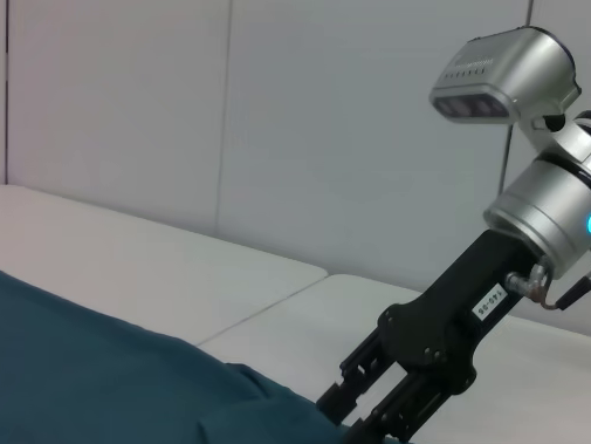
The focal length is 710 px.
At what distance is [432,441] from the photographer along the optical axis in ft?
1.783

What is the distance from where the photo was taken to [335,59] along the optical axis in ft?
2.956

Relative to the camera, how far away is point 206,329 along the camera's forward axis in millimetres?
704

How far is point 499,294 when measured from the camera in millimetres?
426

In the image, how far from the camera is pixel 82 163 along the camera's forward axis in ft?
3.669

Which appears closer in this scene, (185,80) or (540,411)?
(540,411)

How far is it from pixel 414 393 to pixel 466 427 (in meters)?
0.176

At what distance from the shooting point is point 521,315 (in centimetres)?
84.2

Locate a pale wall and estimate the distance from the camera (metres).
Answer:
(241, 65), 0.966 metres

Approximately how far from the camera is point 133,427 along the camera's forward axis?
513mm

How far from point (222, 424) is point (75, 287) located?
1.051ft

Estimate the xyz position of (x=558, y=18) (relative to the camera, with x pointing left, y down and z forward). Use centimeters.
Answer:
(-28.7, -22.3, 77.3)

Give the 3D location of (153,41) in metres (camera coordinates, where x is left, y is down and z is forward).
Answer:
(0.201, -0.257, 1.023)

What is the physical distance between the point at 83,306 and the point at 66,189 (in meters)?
0.482

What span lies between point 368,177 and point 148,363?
40.9 centimetres

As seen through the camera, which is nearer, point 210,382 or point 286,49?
point 210,382

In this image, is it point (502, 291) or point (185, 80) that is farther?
point (185, 80)

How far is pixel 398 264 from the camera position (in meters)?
0.907
